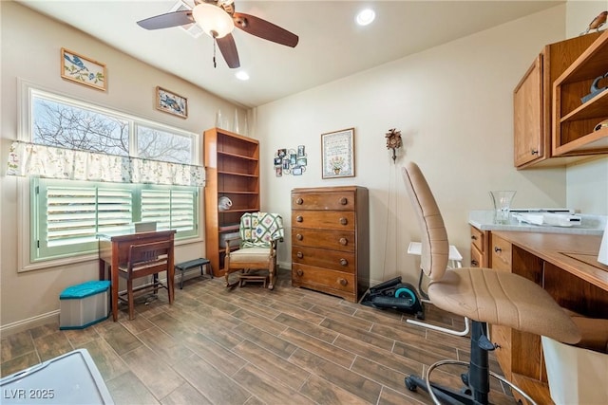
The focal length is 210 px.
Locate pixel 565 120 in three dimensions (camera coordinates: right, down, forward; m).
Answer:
(1.68, -0.52, 1.33)

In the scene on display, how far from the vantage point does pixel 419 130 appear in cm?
236

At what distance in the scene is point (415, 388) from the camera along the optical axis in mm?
1210

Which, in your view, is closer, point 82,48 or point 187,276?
point 82,48

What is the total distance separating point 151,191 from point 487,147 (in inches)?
151

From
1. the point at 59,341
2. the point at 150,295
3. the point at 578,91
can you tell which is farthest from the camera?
the point at 150,295

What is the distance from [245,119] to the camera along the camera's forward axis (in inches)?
149

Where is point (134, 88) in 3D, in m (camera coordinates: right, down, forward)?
(-2.02, -1.36, 2.48)

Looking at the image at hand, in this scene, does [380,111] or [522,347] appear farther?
[380,111]

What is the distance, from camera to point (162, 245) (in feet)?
7.14

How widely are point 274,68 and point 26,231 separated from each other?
2.94 m

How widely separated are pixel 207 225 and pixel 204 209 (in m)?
0.25

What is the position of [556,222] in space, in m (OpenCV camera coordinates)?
(1.74, 0.14, 1.43)

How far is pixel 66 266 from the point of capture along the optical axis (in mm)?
1995

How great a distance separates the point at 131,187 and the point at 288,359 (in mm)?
2533

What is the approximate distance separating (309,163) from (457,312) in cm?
258

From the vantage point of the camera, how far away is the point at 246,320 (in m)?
1.93

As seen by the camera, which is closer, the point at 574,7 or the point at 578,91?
the point at 578,91

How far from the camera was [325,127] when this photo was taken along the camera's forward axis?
118 inches

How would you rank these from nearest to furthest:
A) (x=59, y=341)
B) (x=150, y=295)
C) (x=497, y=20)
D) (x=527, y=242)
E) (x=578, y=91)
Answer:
1. (x=527, y=242)
2. (x=578, y=91)
3. (x=59, y=341)
4. (x=497, y=20)
5. (x=150, y=295)

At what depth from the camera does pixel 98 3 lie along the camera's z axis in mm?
1776

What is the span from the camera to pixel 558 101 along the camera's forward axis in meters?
1.37

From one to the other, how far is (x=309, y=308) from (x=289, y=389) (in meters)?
0.91
